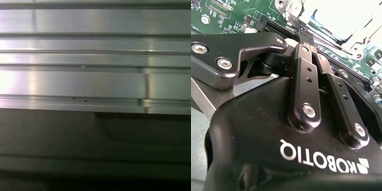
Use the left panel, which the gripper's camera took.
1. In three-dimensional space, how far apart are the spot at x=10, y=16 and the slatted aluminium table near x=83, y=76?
0.124 m
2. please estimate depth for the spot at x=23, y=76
0.213 m
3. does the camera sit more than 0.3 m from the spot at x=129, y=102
No
